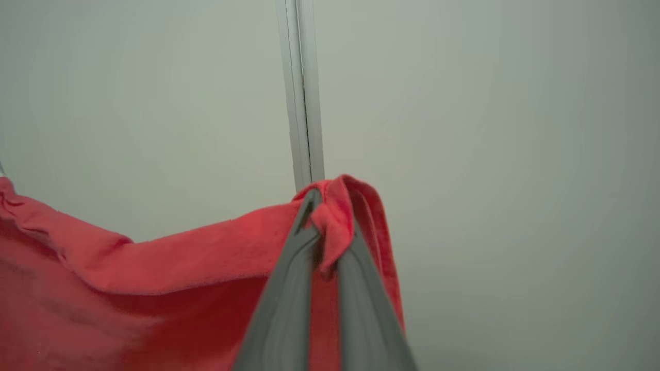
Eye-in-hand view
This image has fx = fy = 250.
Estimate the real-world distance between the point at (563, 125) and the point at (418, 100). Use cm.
26.4 cm
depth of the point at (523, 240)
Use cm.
51.1 cm
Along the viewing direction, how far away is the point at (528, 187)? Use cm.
48.3 cm
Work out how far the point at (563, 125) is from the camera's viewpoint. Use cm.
44.3 cm
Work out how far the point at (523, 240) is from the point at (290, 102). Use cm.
56.7 cm
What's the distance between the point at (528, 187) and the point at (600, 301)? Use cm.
32.0 cm
